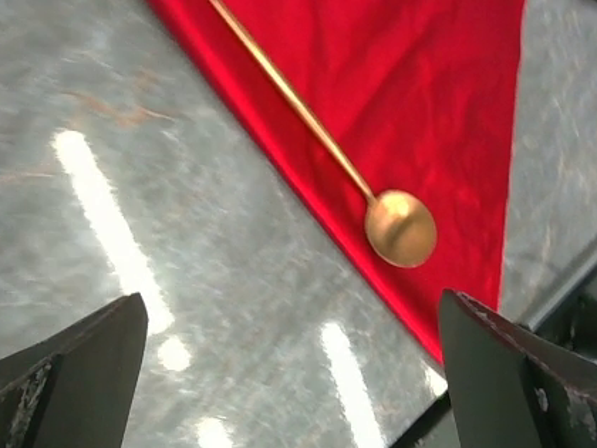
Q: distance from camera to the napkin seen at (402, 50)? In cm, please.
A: 36.9 centimeters
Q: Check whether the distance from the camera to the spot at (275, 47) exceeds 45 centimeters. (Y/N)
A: N
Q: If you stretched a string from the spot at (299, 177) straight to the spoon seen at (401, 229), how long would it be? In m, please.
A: 0.085 meters
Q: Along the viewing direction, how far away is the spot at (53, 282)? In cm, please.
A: 24.9 centimeters
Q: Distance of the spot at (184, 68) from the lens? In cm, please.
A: 27.5 centimeters
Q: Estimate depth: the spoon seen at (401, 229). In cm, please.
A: 36.7 centimeters
